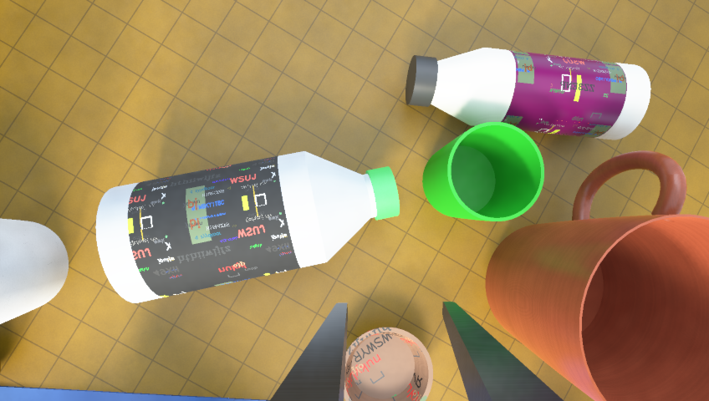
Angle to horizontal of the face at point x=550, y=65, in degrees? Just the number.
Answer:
25
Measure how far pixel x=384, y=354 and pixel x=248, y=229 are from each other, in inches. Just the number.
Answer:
5.0
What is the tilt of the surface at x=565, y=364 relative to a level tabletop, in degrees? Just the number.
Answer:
88
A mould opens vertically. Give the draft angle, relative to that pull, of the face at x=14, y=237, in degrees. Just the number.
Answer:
3
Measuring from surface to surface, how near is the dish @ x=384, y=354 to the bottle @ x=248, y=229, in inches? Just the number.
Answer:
2.0
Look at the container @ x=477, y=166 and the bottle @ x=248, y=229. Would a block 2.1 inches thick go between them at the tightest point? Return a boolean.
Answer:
false
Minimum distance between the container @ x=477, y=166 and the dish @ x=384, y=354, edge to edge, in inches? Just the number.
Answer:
3.1
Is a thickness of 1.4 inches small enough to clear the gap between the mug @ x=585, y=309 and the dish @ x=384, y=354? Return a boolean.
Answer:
true
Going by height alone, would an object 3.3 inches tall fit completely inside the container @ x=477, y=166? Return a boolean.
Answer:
false
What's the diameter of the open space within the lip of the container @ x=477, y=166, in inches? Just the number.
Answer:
2.0
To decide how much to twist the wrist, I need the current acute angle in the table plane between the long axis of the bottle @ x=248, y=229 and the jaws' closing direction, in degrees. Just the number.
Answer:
11
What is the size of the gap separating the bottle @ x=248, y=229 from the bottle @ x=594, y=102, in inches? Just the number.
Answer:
1.7
